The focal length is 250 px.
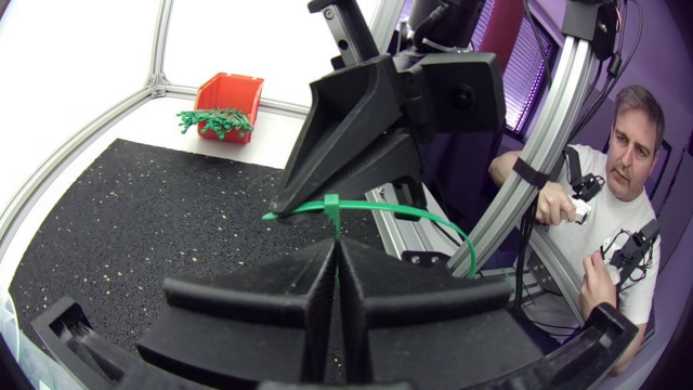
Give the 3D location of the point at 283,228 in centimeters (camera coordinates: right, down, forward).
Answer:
(-8.1, 7.9, 36.4)

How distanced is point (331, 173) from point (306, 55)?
2.430 ft

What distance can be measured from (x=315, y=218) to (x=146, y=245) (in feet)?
0.891

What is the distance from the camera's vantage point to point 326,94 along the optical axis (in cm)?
13.7

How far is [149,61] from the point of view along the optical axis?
58.8 centimetres

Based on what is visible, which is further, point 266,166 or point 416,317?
point 266,166

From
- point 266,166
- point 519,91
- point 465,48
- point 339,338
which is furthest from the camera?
point 519,91

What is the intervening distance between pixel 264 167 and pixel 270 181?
4.8 centimetres

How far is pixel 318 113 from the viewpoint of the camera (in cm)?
14.0

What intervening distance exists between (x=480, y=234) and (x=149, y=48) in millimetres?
977

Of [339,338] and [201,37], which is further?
[201,37]

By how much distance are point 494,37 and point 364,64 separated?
8.336 feet

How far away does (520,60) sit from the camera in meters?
2.332

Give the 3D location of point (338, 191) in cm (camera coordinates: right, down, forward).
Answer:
(0.1, 0.6, 10.4)

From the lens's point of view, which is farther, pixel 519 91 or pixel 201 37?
pixel 519 91

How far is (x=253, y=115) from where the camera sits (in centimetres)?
50.4

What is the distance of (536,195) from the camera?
202 millimetres

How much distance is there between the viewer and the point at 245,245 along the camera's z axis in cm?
31.3

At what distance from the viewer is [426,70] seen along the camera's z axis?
0.419ft

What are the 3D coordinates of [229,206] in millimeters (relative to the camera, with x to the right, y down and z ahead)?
(-172, 48, 365)

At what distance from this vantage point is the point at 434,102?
13.6 centimetres

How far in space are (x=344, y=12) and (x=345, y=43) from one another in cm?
1.9

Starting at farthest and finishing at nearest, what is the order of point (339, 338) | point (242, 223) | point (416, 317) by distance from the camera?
1. point (242, 223)
2. point (339, 338)
3. point (416, 317)
